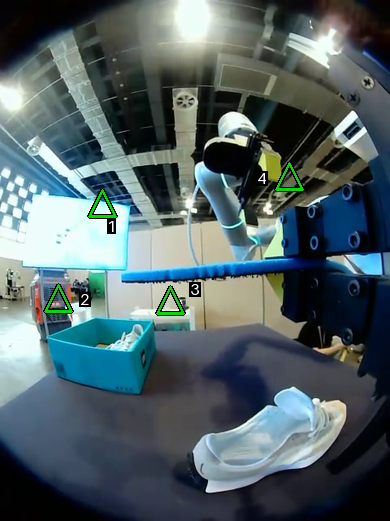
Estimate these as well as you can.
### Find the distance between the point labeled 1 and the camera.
Somewhere near 1.4 meters.

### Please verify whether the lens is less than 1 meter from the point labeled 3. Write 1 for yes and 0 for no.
0

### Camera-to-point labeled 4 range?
4.9 meters or so.

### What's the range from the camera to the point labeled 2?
Somewhere near 2.2 meters.

